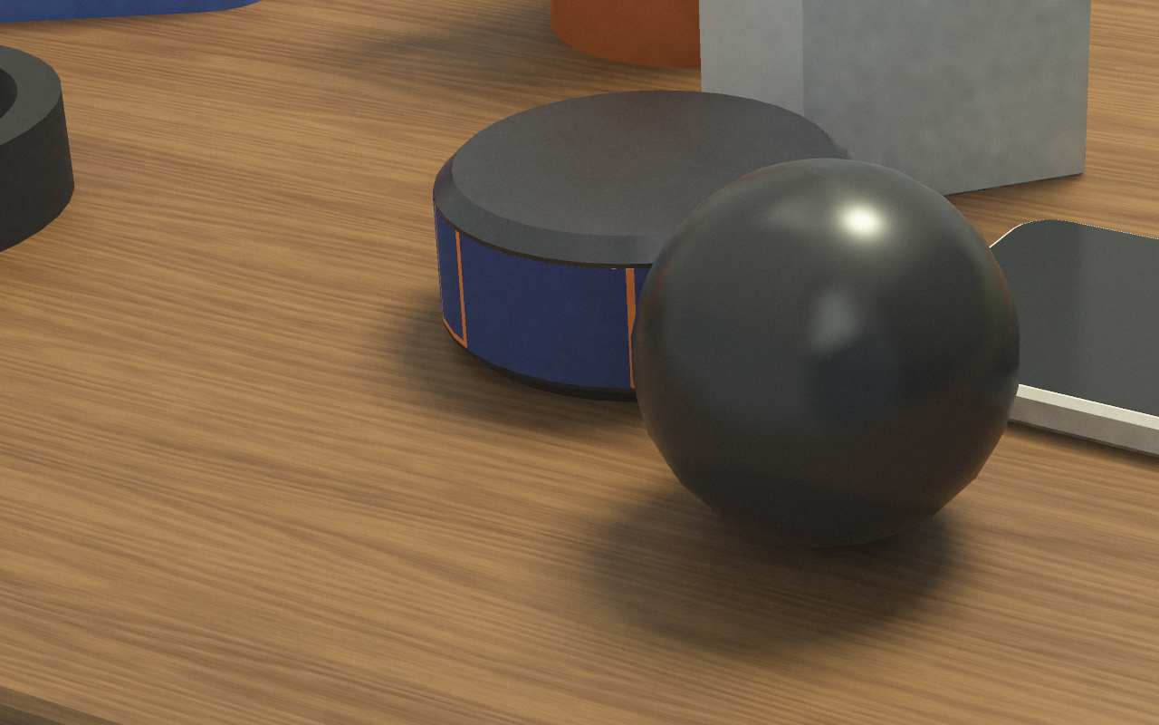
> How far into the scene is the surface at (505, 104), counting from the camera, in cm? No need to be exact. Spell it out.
seventy centimetres
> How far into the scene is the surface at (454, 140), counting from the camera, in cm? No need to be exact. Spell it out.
sixty-eight centimetres
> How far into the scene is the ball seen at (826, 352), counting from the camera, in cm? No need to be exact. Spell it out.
forty-five centimetres
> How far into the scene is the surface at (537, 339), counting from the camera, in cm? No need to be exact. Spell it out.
fifty-four centimetres
